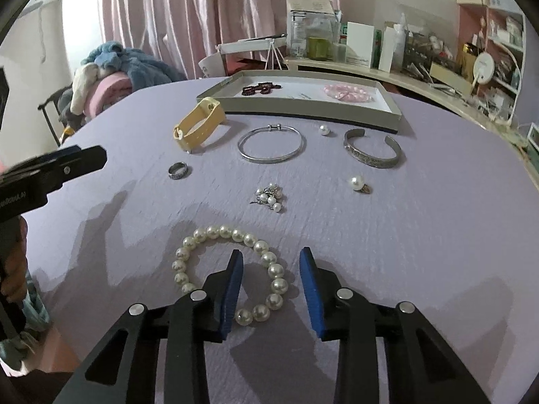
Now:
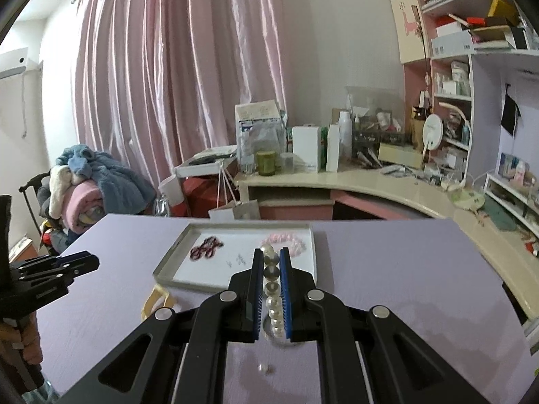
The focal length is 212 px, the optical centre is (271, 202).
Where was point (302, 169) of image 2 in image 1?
[354, 62]
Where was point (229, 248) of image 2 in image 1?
[288, 90]
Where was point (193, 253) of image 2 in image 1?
[246, 91]
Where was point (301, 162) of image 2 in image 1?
[353, 55]
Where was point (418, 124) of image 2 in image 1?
[470, 57]
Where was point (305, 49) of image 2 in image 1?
out of view
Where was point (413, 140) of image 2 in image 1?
[462, 72]
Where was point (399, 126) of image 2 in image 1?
[451, 55]
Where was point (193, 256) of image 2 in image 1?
[246, 93]
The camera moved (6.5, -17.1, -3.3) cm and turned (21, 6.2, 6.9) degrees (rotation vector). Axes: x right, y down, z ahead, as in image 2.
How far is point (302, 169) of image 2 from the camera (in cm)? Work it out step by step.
In image 1: (354, 62)
Lens distortion: too large to triangulate
Estimated depth ≈ 87.8 cm
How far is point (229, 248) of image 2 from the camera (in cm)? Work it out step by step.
In image 1: (288, 90)
Lens distortion: too large to triangulate
Estimated depth ≈ 44.2 cm
